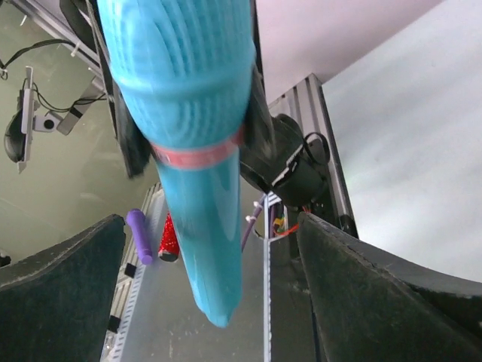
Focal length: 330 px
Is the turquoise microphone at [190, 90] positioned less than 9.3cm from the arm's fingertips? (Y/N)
Y
